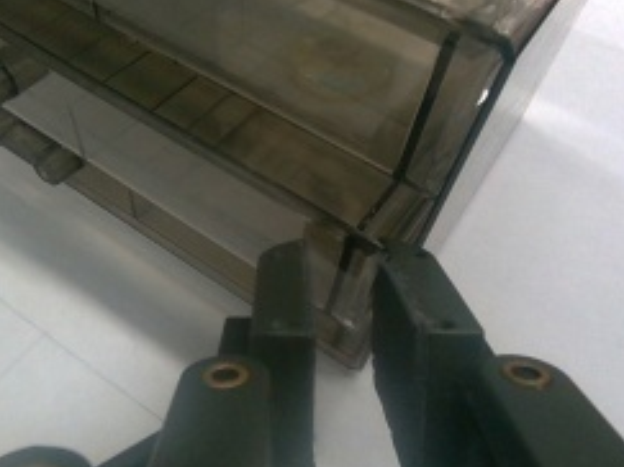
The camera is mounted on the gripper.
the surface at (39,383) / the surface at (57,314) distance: 20 millimetres
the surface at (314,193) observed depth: 89 millimetres
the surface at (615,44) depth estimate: 261 millimetres
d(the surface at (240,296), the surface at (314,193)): 80 millimetres
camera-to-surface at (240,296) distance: 162 millimetres
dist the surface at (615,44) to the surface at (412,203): 229 millimetres
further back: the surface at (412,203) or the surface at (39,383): the surface at (39,383)
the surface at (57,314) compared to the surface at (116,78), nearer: the surface at (116,78)
